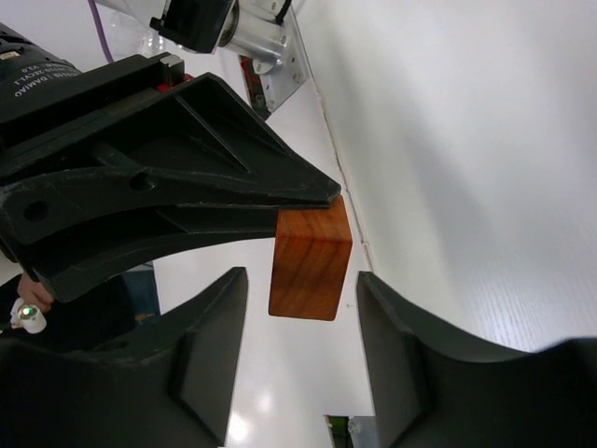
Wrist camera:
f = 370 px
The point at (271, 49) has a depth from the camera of 49.4 centimeters.
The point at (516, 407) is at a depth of 4.3 centimeters.
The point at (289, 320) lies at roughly 50.2 centimeters from the camera.
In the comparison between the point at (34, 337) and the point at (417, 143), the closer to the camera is the point at (417, 143).
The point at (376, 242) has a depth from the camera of 40.2 centimeters.
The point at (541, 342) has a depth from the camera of 28.6 centimeters.
